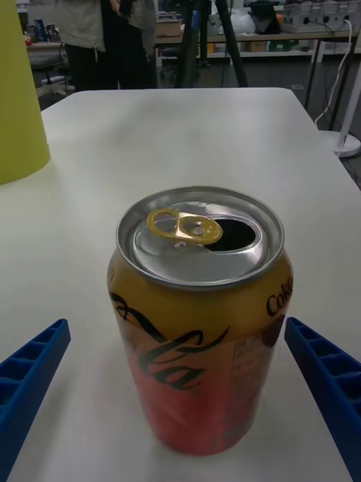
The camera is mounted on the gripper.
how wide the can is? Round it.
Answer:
about 0.06 m
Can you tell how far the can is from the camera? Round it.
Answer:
about 0.08 m
